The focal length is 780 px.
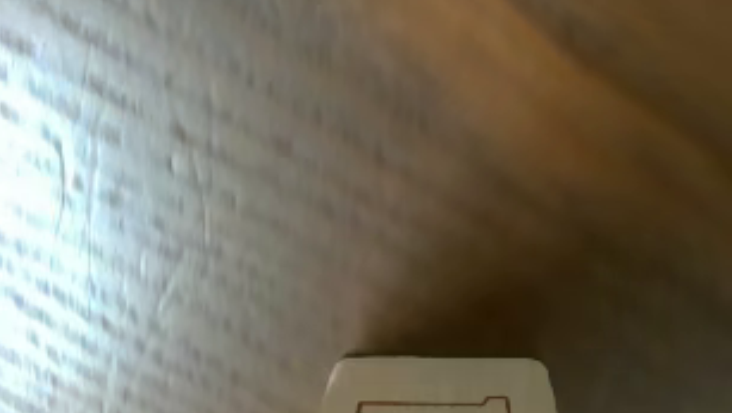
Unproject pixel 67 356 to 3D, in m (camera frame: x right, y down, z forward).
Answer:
(-0.042, 0.021, 0.114)

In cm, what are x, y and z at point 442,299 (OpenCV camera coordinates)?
(1.1, 1.3, 10.6)

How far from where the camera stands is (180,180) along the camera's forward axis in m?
0.104

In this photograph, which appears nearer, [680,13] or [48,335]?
[680,13]

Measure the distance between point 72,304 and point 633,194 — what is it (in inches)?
3.08

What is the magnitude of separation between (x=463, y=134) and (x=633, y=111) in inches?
0.85

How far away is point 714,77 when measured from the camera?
9.3cm

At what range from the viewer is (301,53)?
0.097 m

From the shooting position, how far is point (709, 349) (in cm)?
10.4

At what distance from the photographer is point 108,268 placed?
10.9cm

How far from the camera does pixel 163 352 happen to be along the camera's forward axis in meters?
0.112

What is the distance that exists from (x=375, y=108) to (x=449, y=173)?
0.041ft

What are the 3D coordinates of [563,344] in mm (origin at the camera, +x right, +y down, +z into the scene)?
(28, 19, 106)

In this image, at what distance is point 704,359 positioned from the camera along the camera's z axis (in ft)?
0.342

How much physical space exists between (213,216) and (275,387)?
2.7 cm

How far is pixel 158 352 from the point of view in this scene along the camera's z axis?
112 millimetres

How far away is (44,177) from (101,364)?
0.092 feet

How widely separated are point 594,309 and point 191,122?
59 mm

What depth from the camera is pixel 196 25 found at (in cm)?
9.8
